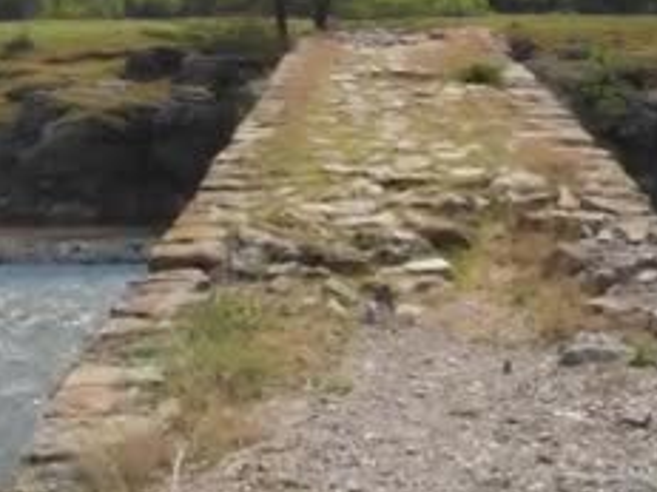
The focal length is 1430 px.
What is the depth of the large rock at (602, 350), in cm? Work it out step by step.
Edge pixels: (559, 354), (634, 348)
Actual size ≈ 34.6 cm
Size in pixels = sqrt((634 - 559)^2 + (354 - 348)^2) = 75 px
Depth = focal length * actual size / size in pixels = 1430 * 34.6 / 75 = 659.7 cm
